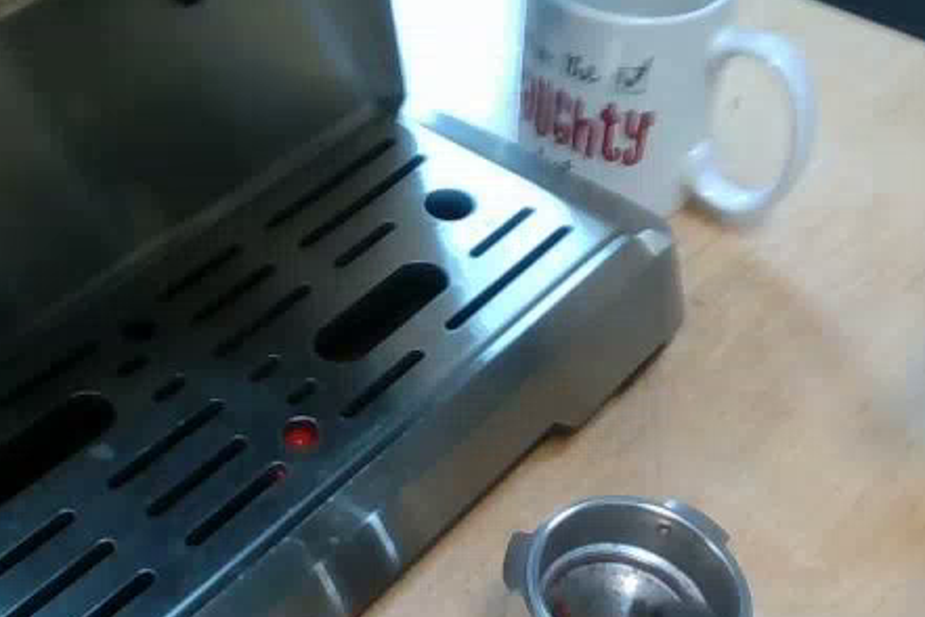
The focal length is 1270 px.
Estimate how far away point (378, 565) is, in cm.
36.8
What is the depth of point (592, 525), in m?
0.343
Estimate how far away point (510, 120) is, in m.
0.575
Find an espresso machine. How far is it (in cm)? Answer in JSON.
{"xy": [158, 332], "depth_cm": 39.5}
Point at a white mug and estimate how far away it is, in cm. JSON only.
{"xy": [630, 116], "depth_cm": 48.3}
